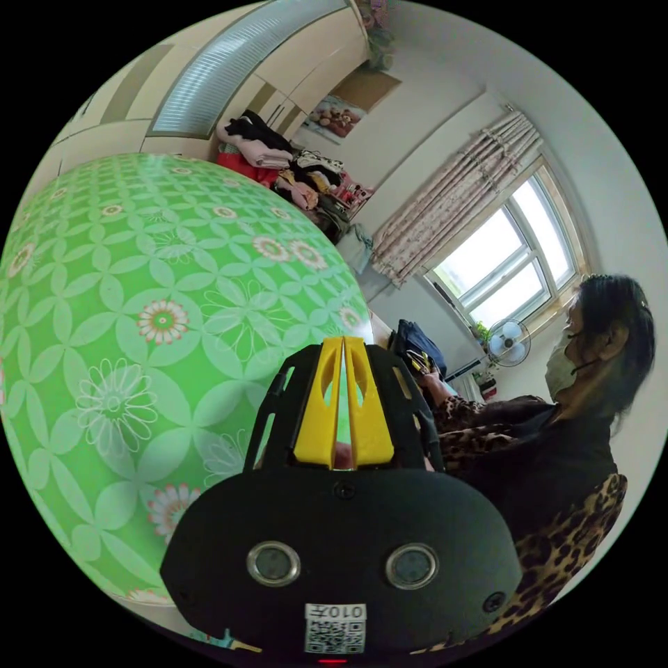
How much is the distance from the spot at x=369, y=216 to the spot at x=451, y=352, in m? 2.380 m
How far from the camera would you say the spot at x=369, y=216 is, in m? 2.088 m
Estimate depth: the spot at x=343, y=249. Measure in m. 2.011 m
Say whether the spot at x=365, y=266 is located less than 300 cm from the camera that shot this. Yes
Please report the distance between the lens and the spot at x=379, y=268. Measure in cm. 215.5 cm
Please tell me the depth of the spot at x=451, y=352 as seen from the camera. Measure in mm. 2854 mm
